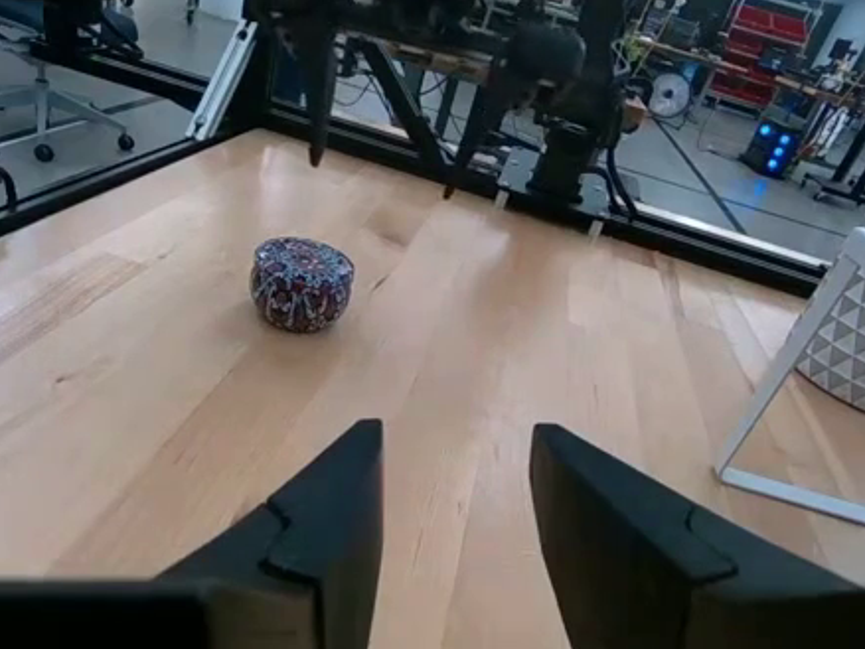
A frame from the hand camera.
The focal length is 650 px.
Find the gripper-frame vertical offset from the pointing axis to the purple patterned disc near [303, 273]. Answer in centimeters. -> 3.7 cm down.
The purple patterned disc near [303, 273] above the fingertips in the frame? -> Yes.
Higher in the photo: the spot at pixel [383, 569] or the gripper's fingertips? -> The gripper's fingertips.
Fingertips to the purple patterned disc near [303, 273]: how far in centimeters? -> 27.7 cm.
